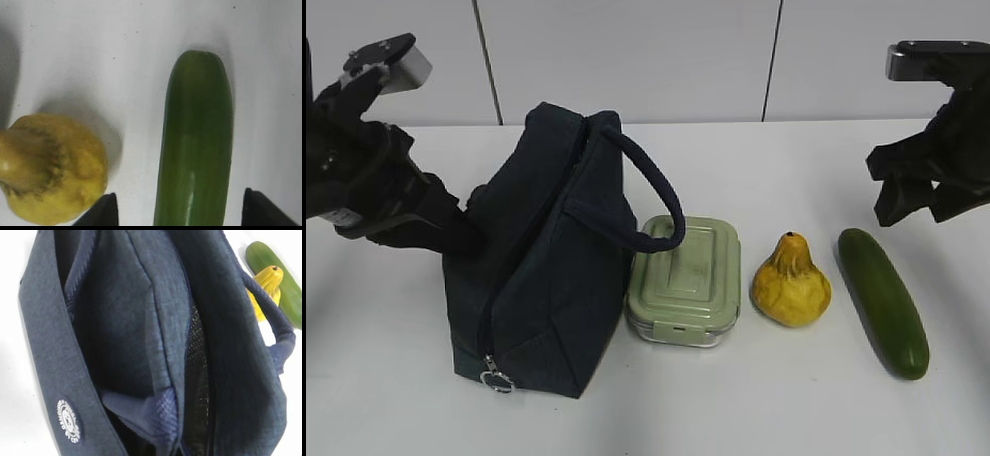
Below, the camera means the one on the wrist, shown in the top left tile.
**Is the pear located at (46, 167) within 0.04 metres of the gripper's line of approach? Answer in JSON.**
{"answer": false}

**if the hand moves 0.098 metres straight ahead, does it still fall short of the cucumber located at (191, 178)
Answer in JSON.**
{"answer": false}

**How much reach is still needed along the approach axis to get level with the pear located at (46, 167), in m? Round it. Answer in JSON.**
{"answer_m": 0.06}

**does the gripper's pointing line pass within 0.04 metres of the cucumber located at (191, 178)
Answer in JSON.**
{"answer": true}

